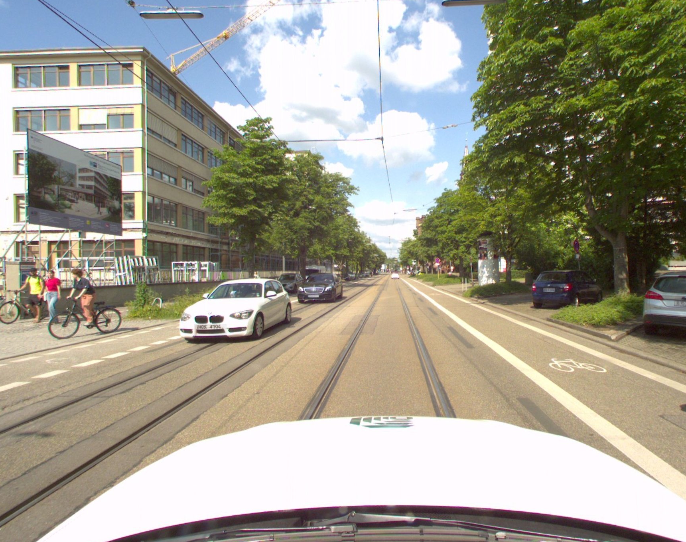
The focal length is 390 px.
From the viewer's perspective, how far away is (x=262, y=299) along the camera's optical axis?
9.93m

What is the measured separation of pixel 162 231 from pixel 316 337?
34241 mm

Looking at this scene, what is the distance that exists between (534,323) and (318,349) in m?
6.96

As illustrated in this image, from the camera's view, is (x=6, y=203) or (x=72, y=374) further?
(x=6, y=203)

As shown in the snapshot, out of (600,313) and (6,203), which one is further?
(6,203)

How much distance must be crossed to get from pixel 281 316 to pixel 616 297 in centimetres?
1100

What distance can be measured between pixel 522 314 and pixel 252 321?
9132 millimetres

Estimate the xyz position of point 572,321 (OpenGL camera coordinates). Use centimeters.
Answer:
(622, -134, -992)

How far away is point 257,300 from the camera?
9.63 meters

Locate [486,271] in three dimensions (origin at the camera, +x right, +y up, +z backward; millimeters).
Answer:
(10777, 3, -27996)

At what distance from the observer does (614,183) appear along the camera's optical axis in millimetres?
12070

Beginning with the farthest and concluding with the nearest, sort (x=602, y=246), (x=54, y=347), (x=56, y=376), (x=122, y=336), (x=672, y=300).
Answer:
(x=602, y=246), (x=122, y=336), (x=54, y=347), (x=672, y=300), (x=56, y=376)

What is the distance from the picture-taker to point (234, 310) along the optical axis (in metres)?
9.01

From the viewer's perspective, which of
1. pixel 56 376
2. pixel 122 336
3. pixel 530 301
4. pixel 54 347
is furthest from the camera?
pixel 530 301

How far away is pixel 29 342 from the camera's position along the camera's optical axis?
34.8 feet

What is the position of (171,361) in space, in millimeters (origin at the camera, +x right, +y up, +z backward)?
(-3007, -1594, -7194)

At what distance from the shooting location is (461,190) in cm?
2698

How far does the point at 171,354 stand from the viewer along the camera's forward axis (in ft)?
25.7

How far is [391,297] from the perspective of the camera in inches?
896

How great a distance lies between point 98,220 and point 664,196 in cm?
2468

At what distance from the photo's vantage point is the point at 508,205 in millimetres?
21793

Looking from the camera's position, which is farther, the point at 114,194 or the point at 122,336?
the point at 114,194

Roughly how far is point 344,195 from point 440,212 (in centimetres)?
1358
